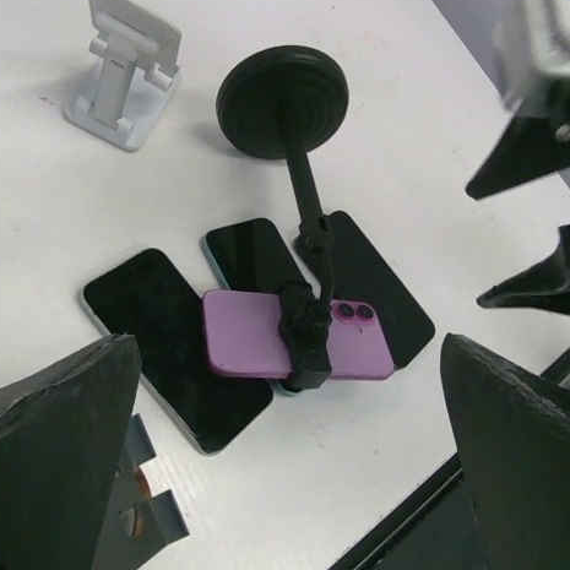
quick check: the small folding stand seen at (131, 54) left or right of the tool tip
Tell me briefly. Left, that's it.
Do we move right or left to line up with the black phone seen at (244, 248)? Tell me briefly. From what I can see, left.
Can you tell me the distance from the gripper's fingers to the black stand seen at (283, 88)? Tell me briefly. Looks like 326 mm.
How much more must the gripper move forward for its fingers to be level with the black phone seen at (244, 248)? Tell me briefly. It's 218 mm.
How far must I push the gripper forward so the fingertips line up with the small folding stand seen at (131, 54)? Tell me briefly. Close to 267 mm.
